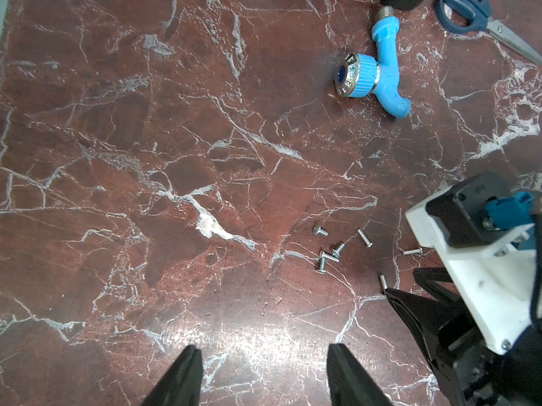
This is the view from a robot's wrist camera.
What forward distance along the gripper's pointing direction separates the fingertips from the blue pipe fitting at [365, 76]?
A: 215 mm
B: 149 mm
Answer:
A
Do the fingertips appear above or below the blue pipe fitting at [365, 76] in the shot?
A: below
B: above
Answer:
A
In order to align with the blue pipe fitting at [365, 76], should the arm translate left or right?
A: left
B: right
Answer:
B
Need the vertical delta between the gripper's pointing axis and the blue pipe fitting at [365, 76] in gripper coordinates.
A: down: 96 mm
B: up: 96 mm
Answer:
B
